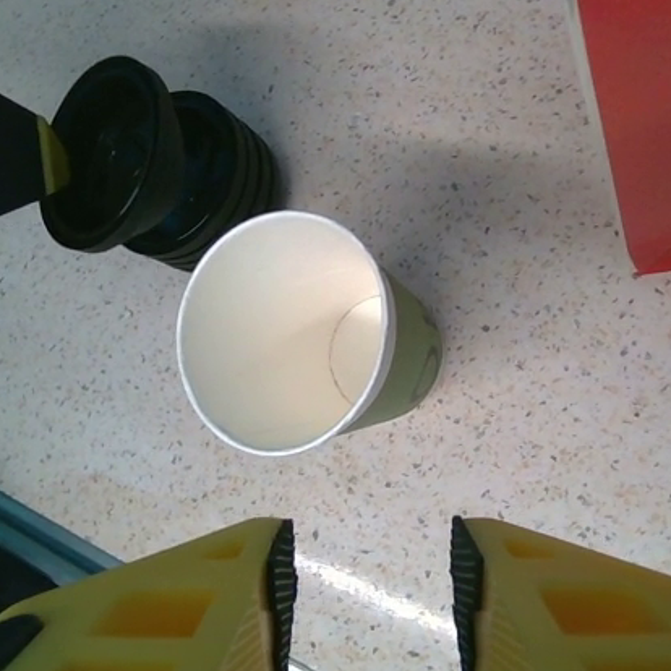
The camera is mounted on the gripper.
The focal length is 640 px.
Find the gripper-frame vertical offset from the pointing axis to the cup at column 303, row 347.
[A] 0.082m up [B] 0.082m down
B
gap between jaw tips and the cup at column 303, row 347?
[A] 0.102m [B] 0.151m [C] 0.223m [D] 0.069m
C
